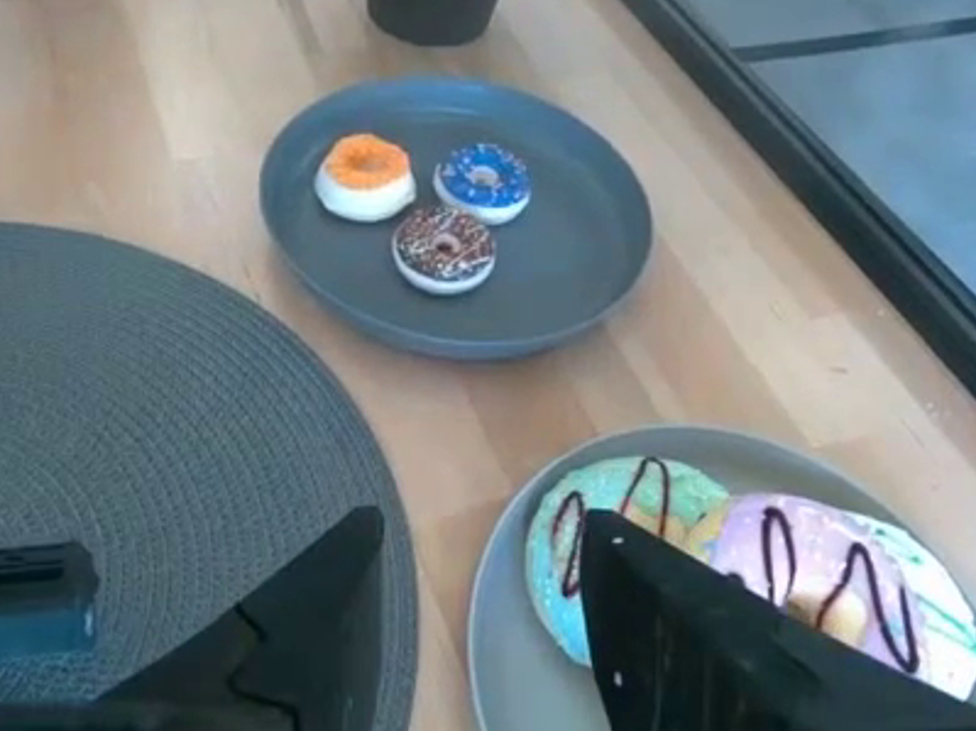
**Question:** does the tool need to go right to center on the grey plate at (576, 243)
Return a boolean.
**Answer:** true

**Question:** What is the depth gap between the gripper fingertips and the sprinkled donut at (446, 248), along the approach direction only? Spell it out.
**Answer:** two hundred eighty-two millimetres

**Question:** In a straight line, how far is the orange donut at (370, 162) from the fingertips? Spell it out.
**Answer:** three hundred twenty-one millimetres

